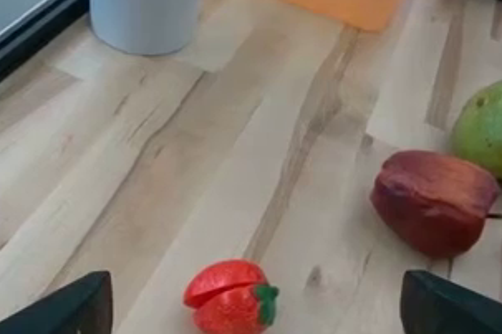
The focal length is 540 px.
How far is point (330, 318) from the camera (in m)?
0.33
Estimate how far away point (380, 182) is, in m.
0.36
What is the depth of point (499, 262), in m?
0.38
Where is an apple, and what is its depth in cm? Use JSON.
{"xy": [434, 204], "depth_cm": 33.4}
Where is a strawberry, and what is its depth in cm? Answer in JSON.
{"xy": [227, 301], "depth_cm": 28.4}
